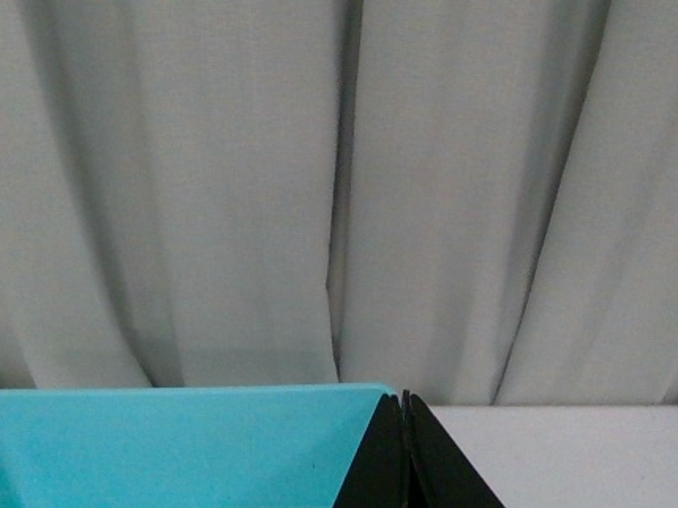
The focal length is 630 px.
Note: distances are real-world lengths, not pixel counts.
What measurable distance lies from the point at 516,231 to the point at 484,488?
1.125 feet

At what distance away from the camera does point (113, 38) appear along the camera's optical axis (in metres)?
0.335

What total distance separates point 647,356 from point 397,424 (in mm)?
430

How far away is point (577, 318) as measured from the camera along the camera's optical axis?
1.415ft

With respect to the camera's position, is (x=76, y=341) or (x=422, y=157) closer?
(x=422, y=157)

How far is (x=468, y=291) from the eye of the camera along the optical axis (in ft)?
1.393

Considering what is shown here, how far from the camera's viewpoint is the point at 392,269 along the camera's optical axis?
0.409 meters

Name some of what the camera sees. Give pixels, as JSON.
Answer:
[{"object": "turquoise bin", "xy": [127, 423]}]

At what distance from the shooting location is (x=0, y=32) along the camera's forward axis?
312 millimetres

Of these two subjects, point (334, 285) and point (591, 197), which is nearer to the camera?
point (591, 197)

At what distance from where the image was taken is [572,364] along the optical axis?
46.1 centimetres

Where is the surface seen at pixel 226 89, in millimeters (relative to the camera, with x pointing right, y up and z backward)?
(-58, 85, -329)

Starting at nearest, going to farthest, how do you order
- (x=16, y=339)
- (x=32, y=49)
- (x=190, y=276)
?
(x=32, y=49) → (x=190, y=276) → (x=16, y=339)

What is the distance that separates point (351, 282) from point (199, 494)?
0.165 metres

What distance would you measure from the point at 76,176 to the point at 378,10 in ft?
0.637

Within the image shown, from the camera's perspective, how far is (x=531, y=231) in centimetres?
40.5

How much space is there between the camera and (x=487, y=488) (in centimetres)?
7.7

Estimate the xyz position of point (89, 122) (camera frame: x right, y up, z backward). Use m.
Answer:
(-0.143, 0.075, -0.360)
